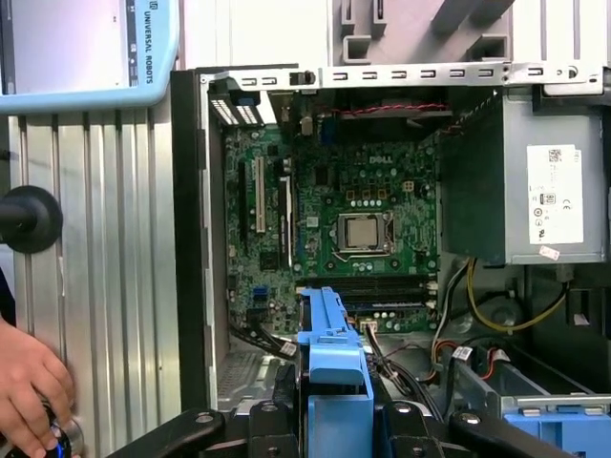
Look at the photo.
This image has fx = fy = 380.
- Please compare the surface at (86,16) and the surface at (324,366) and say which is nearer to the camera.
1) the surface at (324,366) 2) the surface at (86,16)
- 1)
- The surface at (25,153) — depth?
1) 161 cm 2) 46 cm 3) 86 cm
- 2)
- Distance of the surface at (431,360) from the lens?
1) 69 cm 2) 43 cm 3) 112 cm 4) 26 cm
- 2)
